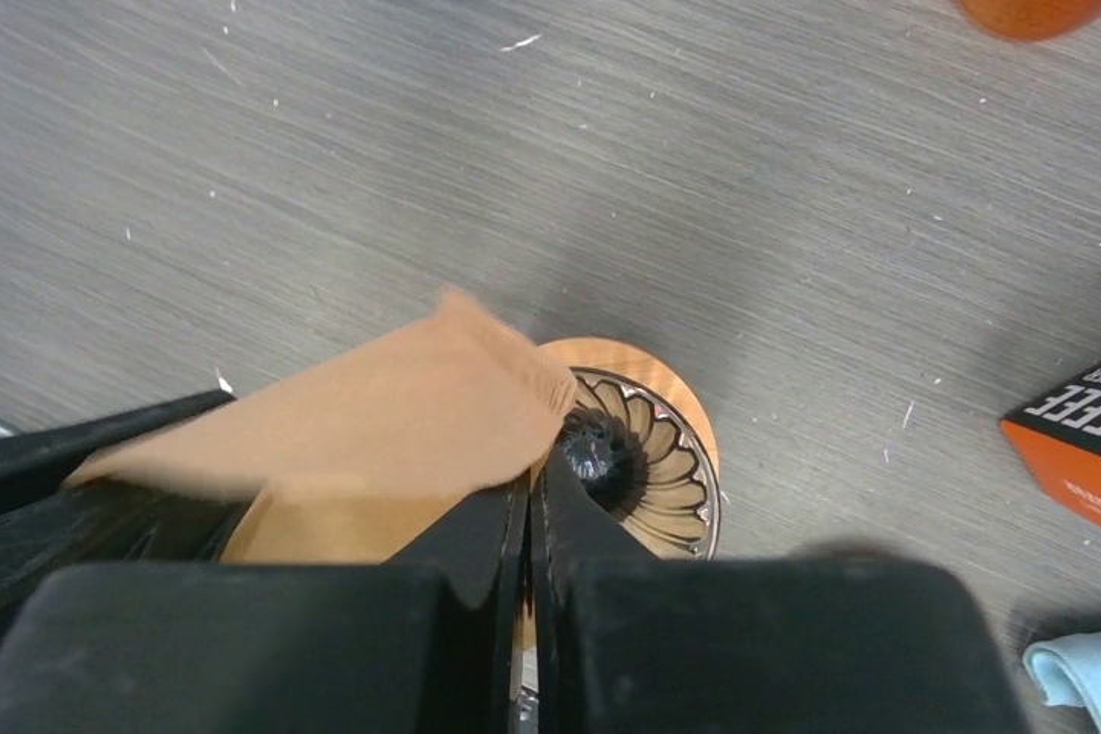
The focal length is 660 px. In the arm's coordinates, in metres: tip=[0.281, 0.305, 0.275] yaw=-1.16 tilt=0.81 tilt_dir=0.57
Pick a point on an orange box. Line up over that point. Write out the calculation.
Orange box: pixel (1100, 435)
Where the gripper would land: (583, 394)
Error right in the picture ≈ 0.231 m
Error up in the picture ≈ -0.022 m
Picture right, in the arm's axes = (cos(yaw), sin(yaw)) = (cos(-1.16), sin(-1.16)) = (0.399, -0.917)
Picture up, in the arm's axes = (-sin(yaw), cos(yaw)) = (0.917, 0.399)
Move = error right · picture right + error up · picture up = 0.231 · (0.399, -0.917) + (-0.022) · (0.917, 0.399) = (0.072, -0.221) m
New position = tip + move = (0.281, 0.305) + (0.072, -0.221) = (0.353, 0.084) m
Length of the move = √(0.072² + (-0.221)²) = 0.232 m
Lined up before the move (within 0.02 m)? 0.232 ≥ 0.02, so no
